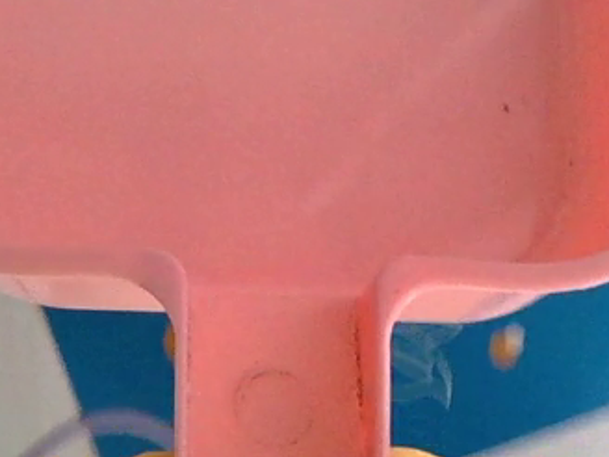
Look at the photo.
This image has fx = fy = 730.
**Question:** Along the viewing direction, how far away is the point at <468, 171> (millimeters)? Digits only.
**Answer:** 144

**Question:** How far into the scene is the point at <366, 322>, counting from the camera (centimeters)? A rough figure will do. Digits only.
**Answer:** 9

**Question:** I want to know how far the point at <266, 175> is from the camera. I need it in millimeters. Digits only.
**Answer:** 139

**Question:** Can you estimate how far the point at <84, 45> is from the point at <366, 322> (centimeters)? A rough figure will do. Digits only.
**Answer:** 9

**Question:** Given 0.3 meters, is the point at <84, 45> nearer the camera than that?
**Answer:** Yes.

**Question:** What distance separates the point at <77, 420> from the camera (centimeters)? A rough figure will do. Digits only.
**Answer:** 70

